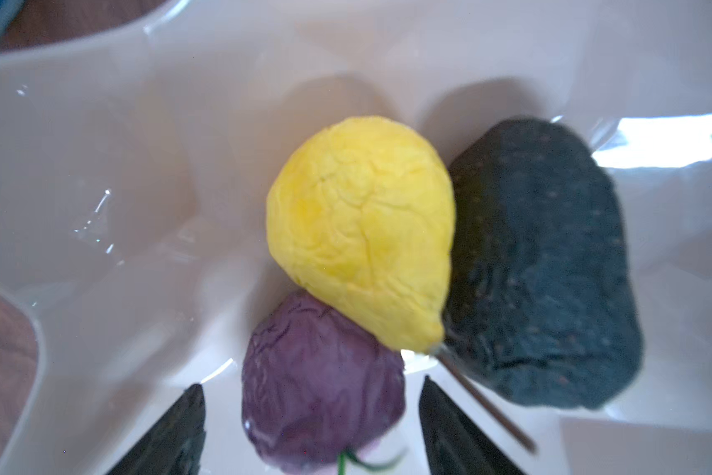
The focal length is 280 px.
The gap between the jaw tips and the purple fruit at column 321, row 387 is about 0.016 m.
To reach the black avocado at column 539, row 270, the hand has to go right.
